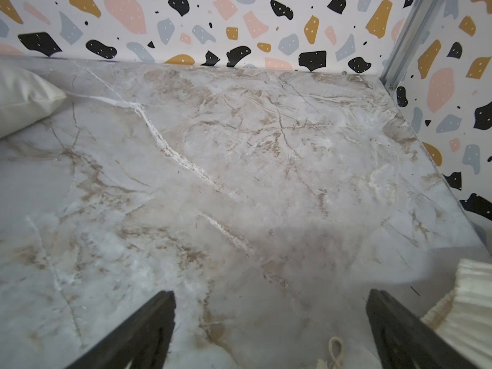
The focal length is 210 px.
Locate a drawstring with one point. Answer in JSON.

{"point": [335, 347]}

